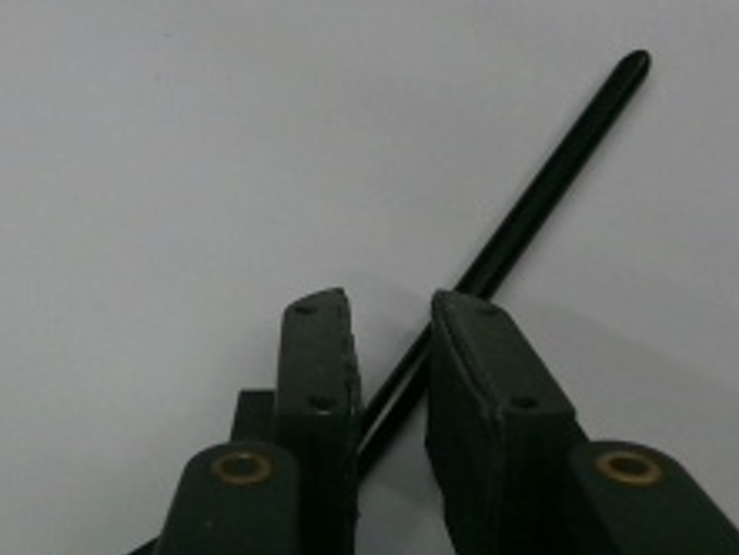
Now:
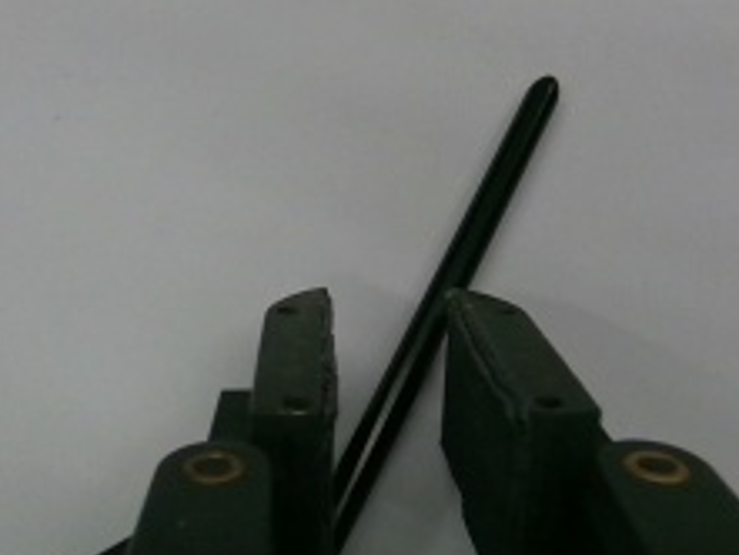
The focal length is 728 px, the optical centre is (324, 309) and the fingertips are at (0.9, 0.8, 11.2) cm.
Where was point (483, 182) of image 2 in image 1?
[542, 170]
